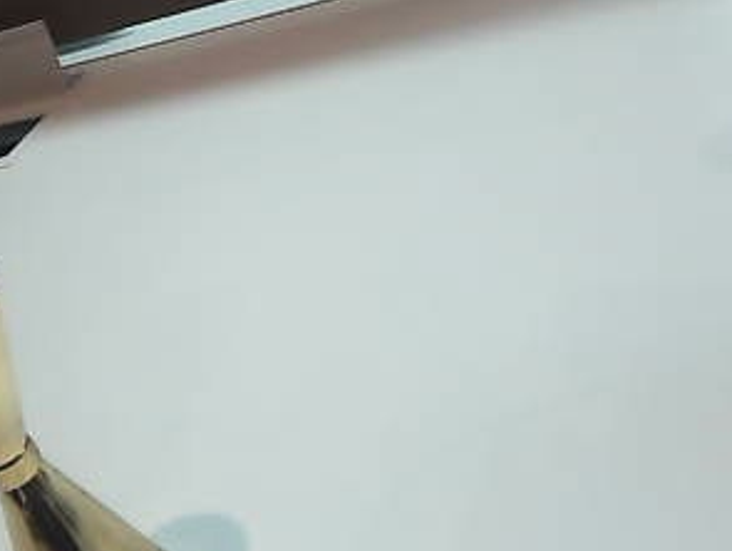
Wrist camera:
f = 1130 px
Would you say the spot at pixel <189, 348> lies more than 30 cm from where the camera is?
Yes.

Is the distance from the camera to the spot at pixel <544, 23> smaller than the distance from the camera to the jigger?
No.

Find the distance between the spot at pixel <145, 78> and the camera. In centimetres, please.
75.8

